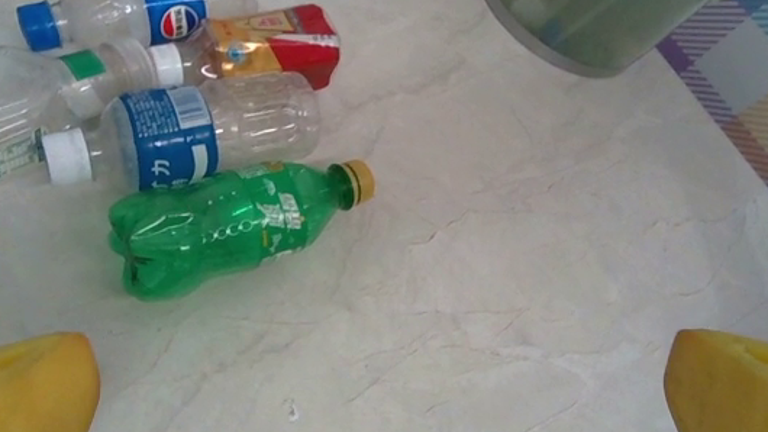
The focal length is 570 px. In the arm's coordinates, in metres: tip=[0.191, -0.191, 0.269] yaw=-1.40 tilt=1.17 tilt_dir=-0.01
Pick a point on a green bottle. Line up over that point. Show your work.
Green bottle: pixel (218, 226)
Where the gripper would land: below the picture
Error right in the picture: about -0.012 m
Error up in the picture: about 0.128 m
Picture right, in the arm's axes = (cos(yaw), sin(yaw)) = (cos(-1.40), sin(-1.40)) = (0.170, -0.985)
Picture up, in the arm's axes = (-sin(yaw), cos(yaw)) = (0.985, 0.170)
Move = error right * picture right + error up * picture up = -0.012 * (0.170, -0.985) + 0.128 * (0.985, 0.170) = (0.124, 0.034) m
New position = tip + move = (0.191, -0.191) + (0.124, 0.034) = (0.315, -0.157) m
Length of the move = sqrt(0.124^2 + 0.034^2) = 0.129 m
Lined up already (within 0.02 m)? 0.129 >= 0.02, so no
